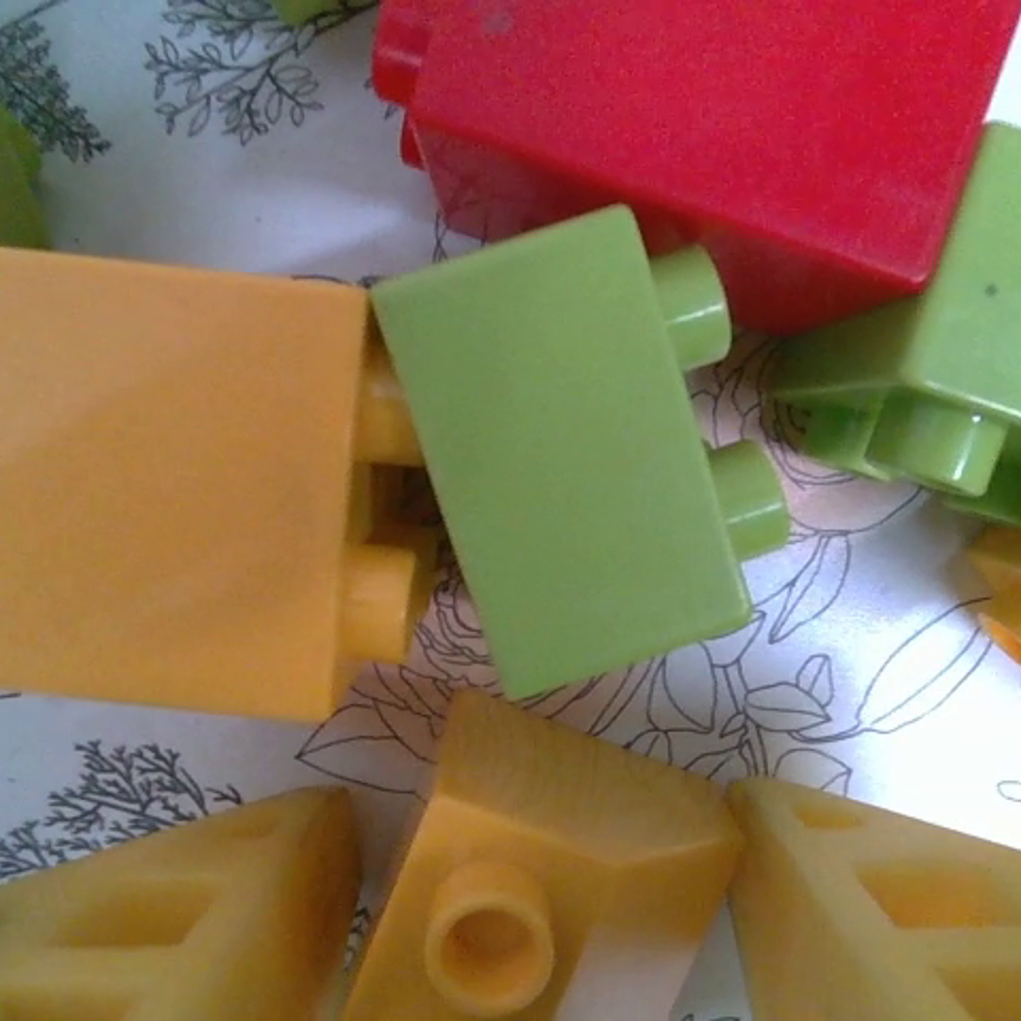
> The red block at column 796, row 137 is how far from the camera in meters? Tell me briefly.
Its depth is about 0.056 meters.
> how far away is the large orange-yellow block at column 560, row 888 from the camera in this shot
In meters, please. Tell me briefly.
About 0.069 meters from the camera.
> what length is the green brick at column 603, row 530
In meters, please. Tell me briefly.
It's 0.031 meters long.
